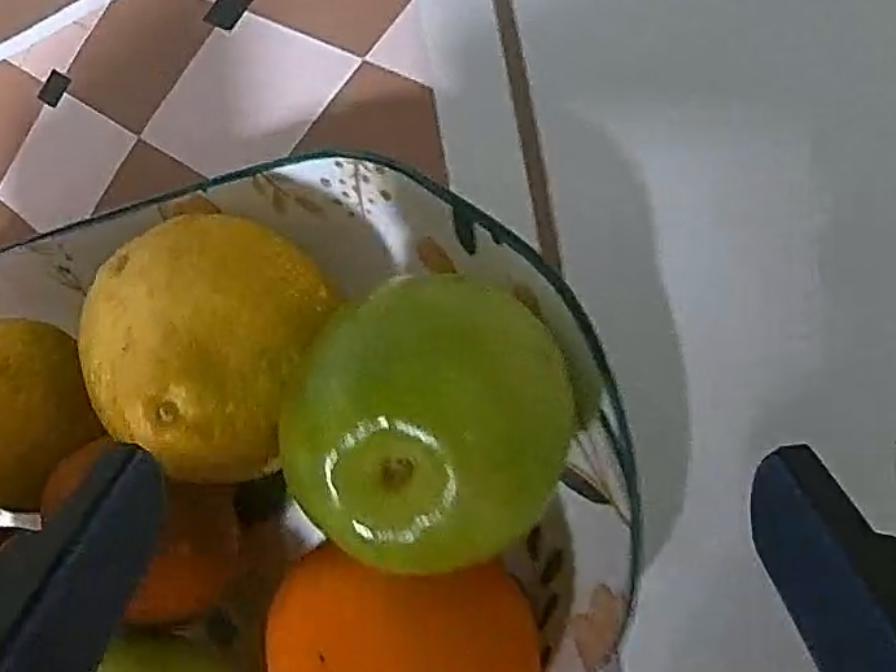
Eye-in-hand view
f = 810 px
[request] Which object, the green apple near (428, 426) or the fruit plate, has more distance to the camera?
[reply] the fruit plate
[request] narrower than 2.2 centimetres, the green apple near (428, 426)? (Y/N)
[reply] N
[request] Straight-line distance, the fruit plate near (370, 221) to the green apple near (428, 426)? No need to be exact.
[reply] 7 centimetres
